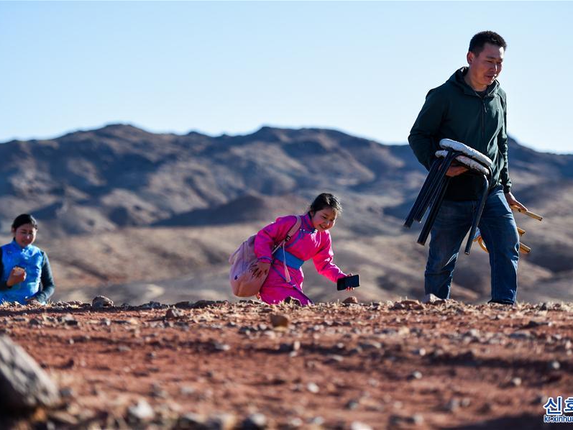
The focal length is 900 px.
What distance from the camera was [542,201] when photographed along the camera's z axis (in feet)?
197

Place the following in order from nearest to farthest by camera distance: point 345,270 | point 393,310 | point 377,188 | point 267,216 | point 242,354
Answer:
1. point 242,354
2. point 393,310
3. point 345,270
4. point 267,216
5. point 377,188

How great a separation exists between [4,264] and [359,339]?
4.67 m

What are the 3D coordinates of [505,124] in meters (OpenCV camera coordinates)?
(1.72, -0.71, 7.10)

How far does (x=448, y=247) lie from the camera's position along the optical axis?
22.3 feet

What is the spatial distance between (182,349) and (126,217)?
66.2 metres

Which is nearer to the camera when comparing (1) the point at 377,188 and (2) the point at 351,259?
(2) the point at 351,259

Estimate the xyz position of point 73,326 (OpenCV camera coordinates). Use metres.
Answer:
(-1.35, 0.70, 5.73)

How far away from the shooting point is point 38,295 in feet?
28.3

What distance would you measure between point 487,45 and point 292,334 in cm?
280

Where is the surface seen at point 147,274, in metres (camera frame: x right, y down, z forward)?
(-7.59, 3.23, 49.31)

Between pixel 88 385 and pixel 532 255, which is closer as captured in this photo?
pixel 88 385

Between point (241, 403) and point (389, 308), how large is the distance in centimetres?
312

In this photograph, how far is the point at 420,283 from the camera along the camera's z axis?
131 ft

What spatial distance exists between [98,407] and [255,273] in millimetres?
3740

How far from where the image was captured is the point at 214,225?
61349mm

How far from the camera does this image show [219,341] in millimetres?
4870

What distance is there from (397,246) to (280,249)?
137ft

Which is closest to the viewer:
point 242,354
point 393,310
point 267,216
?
point 242,354

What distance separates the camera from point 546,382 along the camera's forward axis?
403 cm

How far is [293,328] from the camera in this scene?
209 inches

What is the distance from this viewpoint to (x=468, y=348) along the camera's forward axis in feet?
14.9

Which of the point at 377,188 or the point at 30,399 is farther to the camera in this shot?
the point at 377,188
